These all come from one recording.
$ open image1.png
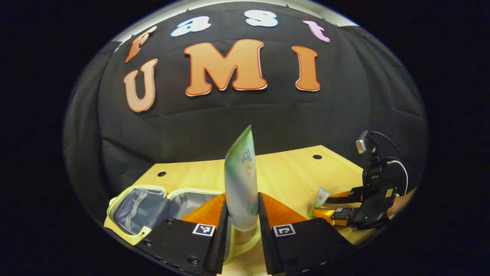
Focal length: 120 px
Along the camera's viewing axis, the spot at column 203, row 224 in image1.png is 72 millimeters out.
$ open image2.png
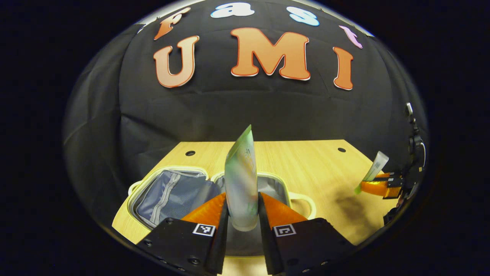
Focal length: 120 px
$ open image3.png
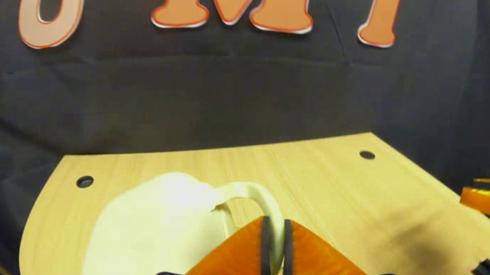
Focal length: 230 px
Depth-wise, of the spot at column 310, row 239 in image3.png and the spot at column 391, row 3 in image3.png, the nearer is the spot at column 310, row 239 in image3.png.
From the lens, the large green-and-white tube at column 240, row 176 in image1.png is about 103 millimeters away.
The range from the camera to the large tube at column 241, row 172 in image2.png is 105 millimeters.
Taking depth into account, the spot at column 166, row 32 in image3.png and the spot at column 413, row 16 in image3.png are 814 millimeters apart.
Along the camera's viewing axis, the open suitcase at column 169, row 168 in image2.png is 385 millimeters out.
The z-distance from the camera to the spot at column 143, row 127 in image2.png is 666 millimeters.
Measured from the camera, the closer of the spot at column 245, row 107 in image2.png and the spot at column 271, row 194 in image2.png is the spot at column 271, row 194 in image2.png.
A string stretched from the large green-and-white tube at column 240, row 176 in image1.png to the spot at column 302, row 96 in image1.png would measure 659 millimeters.
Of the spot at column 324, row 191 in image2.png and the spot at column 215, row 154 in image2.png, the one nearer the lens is the spot at column 324, row 191 in image2.png.
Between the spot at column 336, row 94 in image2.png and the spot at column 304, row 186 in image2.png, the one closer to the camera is the spot at column 304, row 186 in image2.png.
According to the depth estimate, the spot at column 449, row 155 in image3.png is 843 millimeters from the camera.
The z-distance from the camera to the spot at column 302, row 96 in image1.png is 583 millimeters.
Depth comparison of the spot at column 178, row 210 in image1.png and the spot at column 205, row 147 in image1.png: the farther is the spot at column 205, row 147 in image1.png.
